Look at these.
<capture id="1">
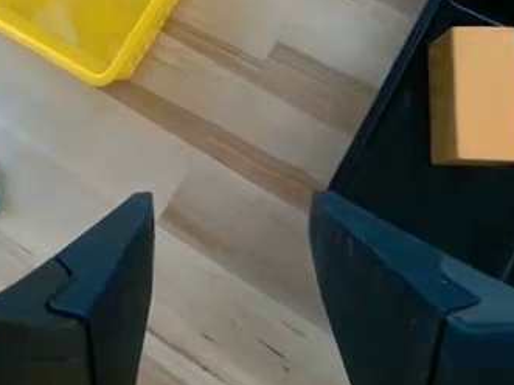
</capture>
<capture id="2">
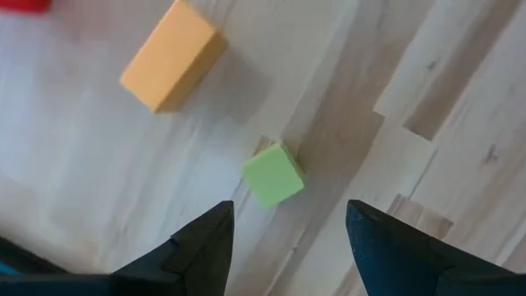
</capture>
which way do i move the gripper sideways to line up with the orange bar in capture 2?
left
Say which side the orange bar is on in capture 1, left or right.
right
